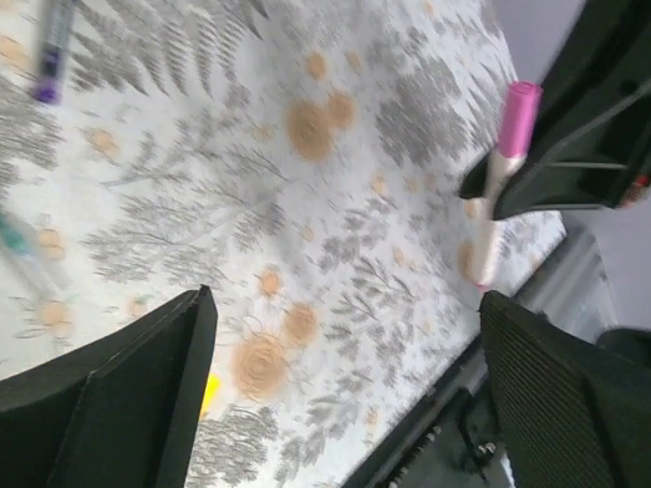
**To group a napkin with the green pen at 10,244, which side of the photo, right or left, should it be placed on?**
left

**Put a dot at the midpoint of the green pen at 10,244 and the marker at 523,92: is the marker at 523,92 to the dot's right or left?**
right

